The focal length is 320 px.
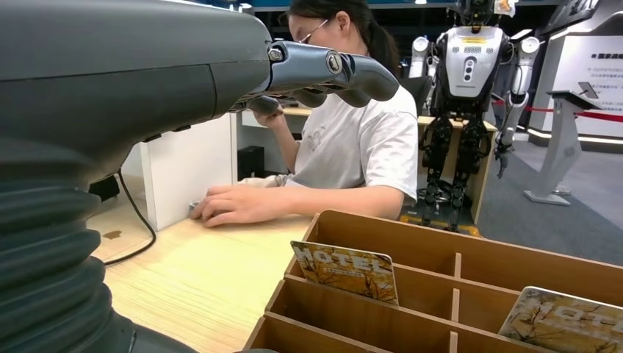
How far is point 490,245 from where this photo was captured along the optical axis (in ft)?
0.66

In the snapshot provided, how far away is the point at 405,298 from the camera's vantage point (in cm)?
19.7

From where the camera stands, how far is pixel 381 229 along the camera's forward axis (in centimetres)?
22.5

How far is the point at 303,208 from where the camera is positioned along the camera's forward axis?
1.756 feet

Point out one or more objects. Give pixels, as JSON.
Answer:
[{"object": "wooden organizer", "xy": [470, 295]}]
